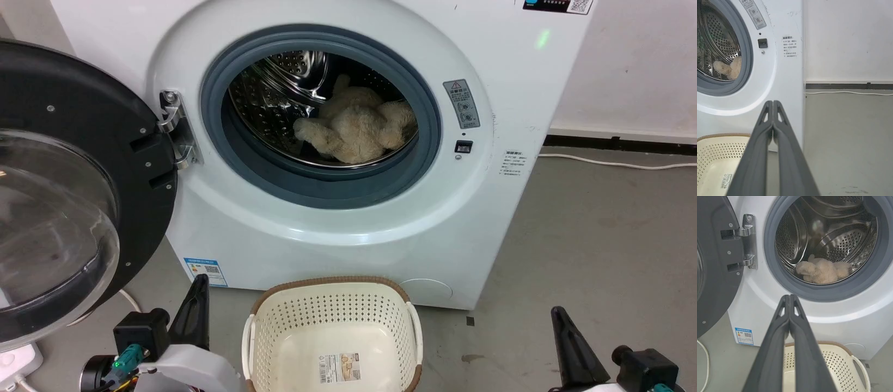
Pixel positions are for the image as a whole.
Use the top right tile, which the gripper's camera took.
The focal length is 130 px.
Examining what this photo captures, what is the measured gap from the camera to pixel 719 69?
0.474m

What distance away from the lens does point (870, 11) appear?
0.703 metres

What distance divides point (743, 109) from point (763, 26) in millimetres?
279

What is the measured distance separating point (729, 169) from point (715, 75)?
0.405 metres

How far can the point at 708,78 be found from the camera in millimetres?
486

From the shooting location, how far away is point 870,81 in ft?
3.017

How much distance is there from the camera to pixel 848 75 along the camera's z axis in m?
0.919

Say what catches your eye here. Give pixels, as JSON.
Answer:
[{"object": "white cable", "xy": [868, 93]}]

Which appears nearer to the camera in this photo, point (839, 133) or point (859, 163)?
point (859, 163)

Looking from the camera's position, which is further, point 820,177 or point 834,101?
point 834,101

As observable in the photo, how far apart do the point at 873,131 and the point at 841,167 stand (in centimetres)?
25.6

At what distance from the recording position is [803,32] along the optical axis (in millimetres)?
285

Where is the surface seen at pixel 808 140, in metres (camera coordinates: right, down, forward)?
(0.062, 0.204, 0.661)

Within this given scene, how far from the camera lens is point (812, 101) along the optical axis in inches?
35.20

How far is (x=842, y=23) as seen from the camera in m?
0.740

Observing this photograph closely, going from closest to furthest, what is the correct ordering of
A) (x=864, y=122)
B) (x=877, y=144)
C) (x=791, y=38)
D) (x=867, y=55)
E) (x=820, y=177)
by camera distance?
(x=791, y=38) < (x=820, y=177) < (x=877, y=144) < (x=864, y=122) < (x=867, y=55)

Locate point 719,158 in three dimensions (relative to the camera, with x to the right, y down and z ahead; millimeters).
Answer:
(-337, 275, 545)

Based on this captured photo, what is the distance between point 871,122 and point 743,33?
0.727m
